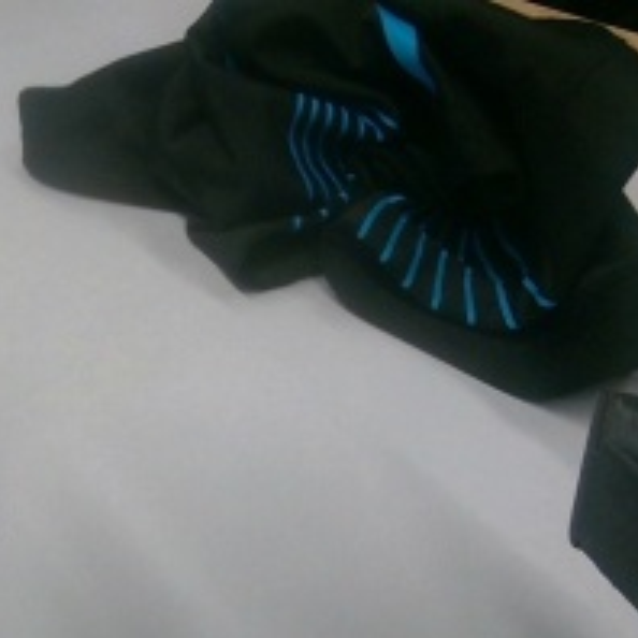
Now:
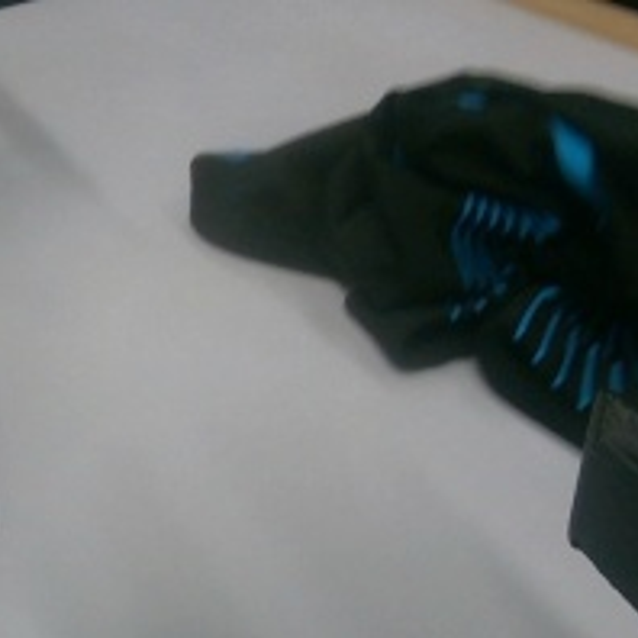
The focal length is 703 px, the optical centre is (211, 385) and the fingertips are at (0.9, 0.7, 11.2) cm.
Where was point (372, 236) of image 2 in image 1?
[207, 149]
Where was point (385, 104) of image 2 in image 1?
[211, 8]
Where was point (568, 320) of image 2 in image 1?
[414, 219]
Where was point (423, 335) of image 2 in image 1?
[267, 250]
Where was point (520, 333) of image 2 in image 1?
[364, 231]
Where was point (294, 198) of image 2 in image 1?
[128, 120]
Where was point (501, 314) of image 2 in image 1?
[344, 215]
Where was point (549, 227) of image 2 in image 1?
[386, 121]
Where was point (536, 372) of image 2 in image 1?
[384, 270]
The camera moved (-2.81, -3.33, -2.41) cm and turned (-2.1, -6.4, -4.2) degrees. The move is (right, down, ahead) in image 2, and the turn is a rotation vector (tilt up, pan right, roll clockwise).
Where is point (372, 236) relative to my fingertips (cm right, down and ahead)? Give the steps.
Same point in image 1: (207, 149)
Lens distortion: small
Without the rotation = (207, 149) rotated by (2.1, 6.4, 4.2) degrees = (305, 121)
Parallax in y = 121 - 236 = -115 px
Pixels from centre = 121 - 385 = -264 px
Depth = (focal length * move down - pixels from centre * move ahead) / parallax = (703 * (-3.33) - (-264) * (-2.41)) / (-115) = (-2340.99 - 636.24) / (-115) = -2977.23 / (-115) = 25.9 cm
Right of the camera = (x - centre x) * depth / focal length = (372 - 211) * 25.9 / 703 = 5.9 cm
Down from the camera = (y - centre y) * depth / focal length = (236 - 385) * 25.9 / 703 = -5.5 cm
From the fingertips = (right, down, depth) - fingertips = (5.9, -5.5, 25.9) - (0.9, 0.7, 11.2) = (5.0, -6.2, 14.7) cm
Between the fingers? no
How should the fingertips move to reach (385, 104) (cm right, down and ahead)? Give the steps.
Same point in image 1: (211, 8)
Lens distortion: small
Without the rotation = (211, 8) rotated by (2.1, 6.4, 4.2) degrees = (320, -25)
Parallax in y = -25 - 104 = -129 px
Pixels from centre = -25 - 385 = -410 px
Depth = (focal length * move down - pixels from centre * move ahead) / parallax = (703 * (-3.33) - (-410) * (-2.41)) / (-129) = (-2340.99 - 988.1) / (-129) = -3329.09 / (-129) = 25.8 cm
Right of the camera = (x - centre x) * depth / focal length = (385 - 211) * 25.8 / 703 = 6.4 cm
Down from the camera = (y - centre y) * depth / focal length = (104 - 385) * 25.8 / 703 = -10.3 cm
From the fingertips = (right, down, depth) - fingertips = (6.4, -10.3, 25.8) - (0.9, 0.7, 11.2) = (5.5, -11.0, 14.6) cm
Between the fingers? no
